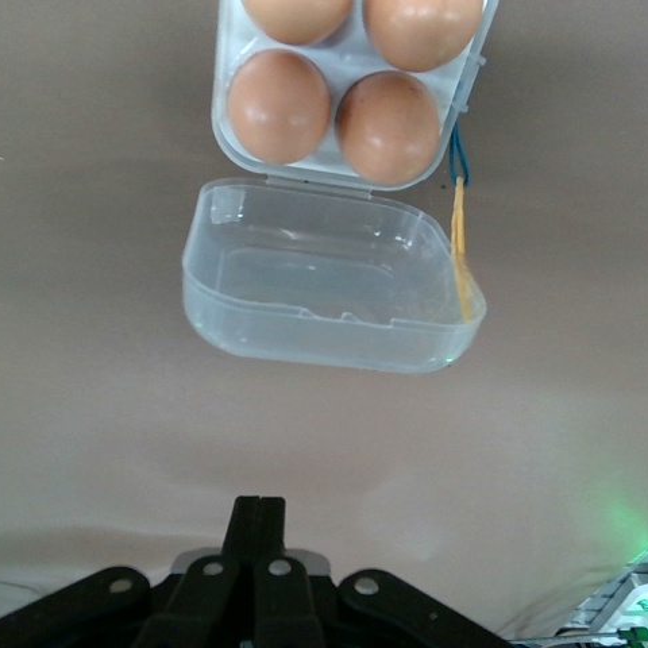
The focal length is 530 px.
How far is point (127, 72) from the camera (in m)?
0.236
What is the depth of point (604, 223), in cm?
29.2
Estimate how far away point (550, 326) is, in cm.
33.9
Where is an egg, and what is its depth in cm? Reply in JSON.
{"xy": [280, 105], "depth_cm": 20.0}
